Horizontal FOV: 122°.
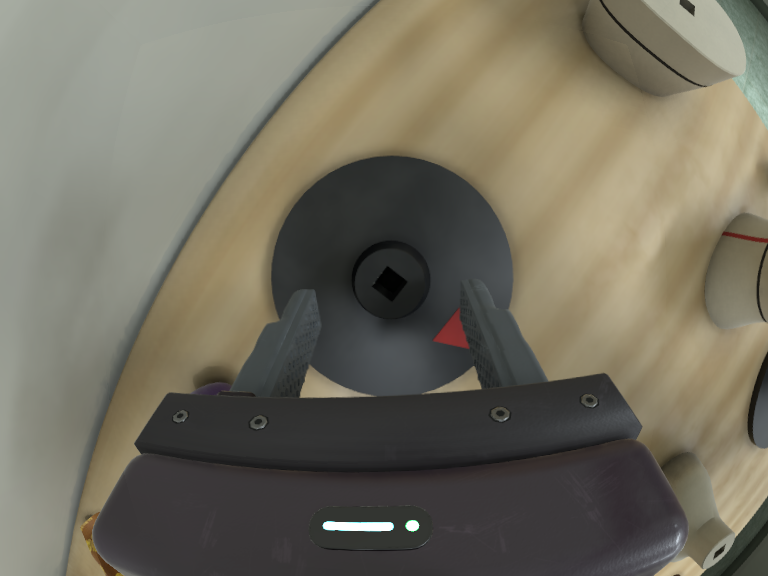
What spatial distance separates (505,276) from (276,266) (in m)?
0.135

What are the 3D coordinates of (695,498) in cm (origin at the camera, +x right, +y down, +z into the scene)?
(24.9, 16.8, 17.4)

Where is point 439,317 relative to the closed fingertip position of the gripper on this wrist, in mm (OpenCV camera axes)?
(29, 9, 38)

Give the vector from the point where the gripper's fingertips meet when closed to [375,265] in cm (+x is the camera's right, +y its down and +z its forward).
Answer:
(-0.6, -1.8, 1.1)

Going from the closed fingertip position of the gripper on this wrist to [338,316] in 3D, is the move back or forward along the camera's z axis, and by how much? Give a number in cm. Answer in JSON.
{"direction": "forward", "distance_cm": 4.0}

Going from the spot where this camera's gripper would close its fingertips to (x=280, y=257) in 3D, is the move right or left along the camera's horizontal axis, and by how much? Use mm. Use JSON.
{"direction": "left", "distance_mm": 63}

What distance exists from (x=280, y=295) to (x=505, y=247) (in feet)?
0.445

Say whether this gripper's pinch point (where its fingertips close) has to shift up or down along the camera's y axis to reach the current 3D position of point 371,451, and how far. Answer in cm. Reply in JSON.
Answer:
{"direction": "down", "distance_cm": 2.3}

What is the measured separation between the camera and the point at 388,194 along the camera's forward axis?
19.8 cm

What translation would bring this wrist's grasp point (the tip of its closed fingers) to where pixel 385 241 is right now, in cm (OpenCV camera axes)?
(-0.1, -3.3, 3.2)

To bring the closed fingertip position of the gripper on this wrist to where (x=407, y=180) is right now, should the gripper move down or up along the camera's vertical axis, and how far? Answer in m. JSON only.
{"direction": "up", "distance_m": 0.068}

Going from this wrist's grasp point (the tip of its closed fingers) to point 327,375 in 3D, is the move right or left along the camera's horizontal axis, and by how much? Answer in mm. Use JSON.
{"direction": "left", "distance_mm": 36}

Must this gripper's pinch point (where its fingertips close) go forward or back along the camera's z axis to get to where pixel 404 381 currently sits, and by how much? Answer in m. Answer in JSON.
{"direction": "forward", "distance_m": 0.046}

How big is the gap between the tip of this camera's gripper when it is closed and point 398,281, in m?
0.047

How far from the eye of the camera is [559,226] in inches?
8.13

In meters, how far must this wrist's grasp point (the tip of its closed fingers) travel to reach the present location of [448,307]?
0.051

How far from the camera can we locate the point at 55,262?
12.4 cm

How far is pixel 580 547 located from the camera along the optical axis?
3.8 cm

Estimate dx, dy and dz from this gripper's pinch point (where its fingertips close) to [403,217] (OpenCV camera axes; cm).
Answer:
(0.9, -4.6, 3.3)

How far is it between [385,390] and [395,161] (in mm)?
136
